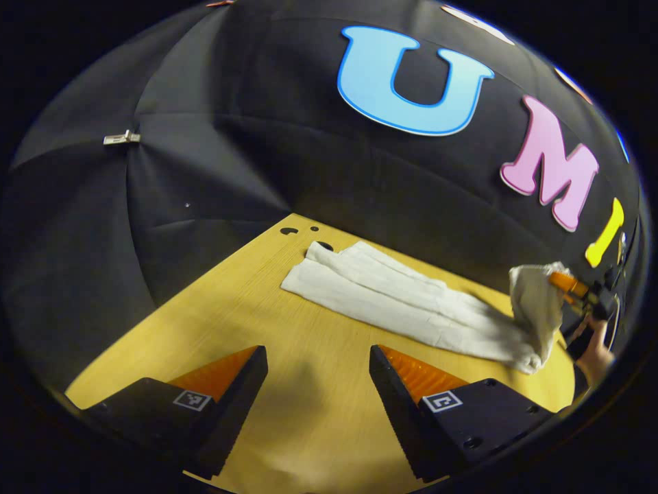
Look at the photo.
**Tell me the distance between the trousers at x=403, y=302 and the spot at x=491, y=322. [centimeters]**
26.7 cm

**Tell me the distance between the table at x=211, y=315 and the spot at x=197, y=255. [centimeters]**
42.0 cm

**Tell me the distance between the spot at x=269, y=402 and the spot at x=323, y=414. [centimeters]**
6.2 cm

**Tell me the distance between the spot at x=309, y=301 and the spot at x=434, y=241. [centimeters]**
40.1 cm

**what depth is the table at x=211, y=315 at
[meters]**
0.263 m

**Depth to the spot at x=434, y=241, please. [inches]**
21.9 in

